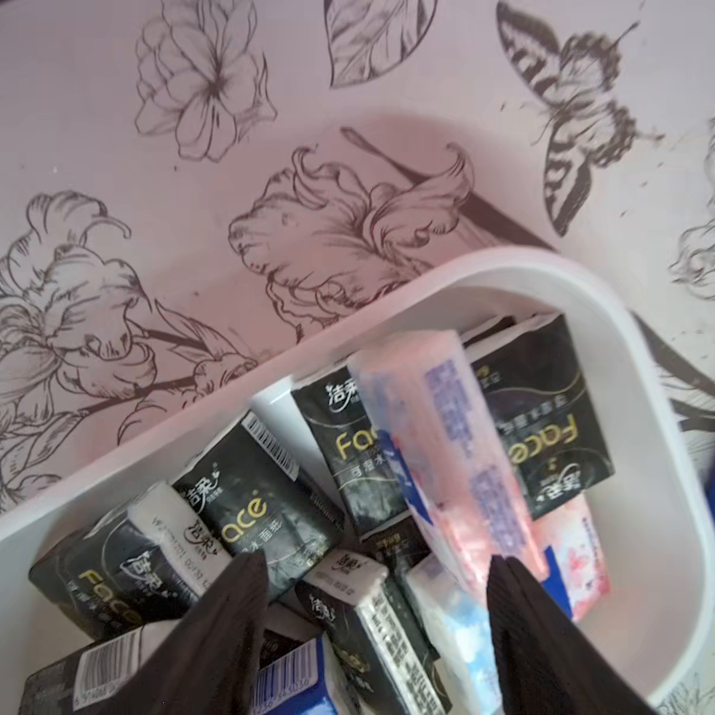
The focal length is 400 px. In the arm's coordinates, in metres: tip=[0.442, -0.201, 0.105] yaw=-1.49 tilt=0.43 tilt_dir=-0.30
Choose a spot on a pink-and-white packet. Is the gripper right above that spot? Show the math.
Pink-and-white packet: pixel (457, 458)
Going straight down, the gripper lands at: (353, 476)
Offset right in the image ≈ 0.026 m
Offset up in the image ≈ 0.020 m
Image right, in the arm's axes = (cos(yaw), sin(yaw)) = (cos(-1.49), sin(-1.49)) = (0.081, -0.997)
Image up, in the arm's axes = (-sin(yaw), cos(yaw)) = (0.997, 0.081)
Move = offset right · image right + offset up · image up = 0.026 · (0.081, -0.997) + 0.020 · (0.997, 0.081) = (0.022, -0.024) m
Goal = tip + move = (0.442, -0.201) + (0.022, -0.024) = (0.464, -0.225) m
Length of the move = √(0.022² + (-0.024)²) = 0.033 m
Lined up (within 0.02 m)? 0.033 ≥ 0.02, so no
